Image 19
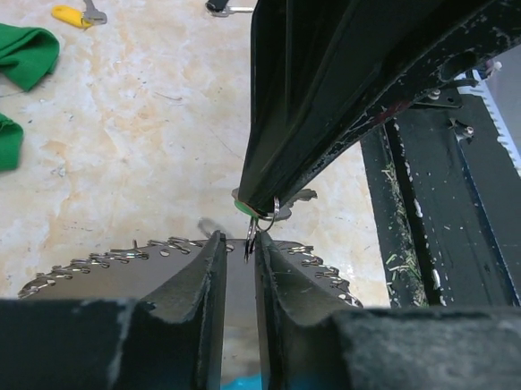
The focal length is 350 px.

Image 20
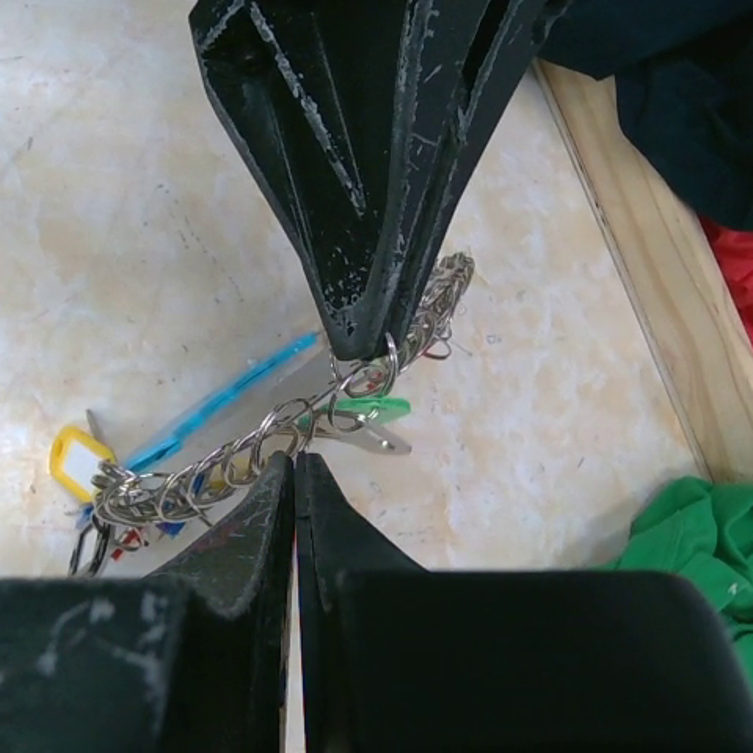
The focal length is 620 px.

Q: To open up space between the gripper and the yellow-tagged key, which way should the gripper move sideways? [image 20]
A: Right
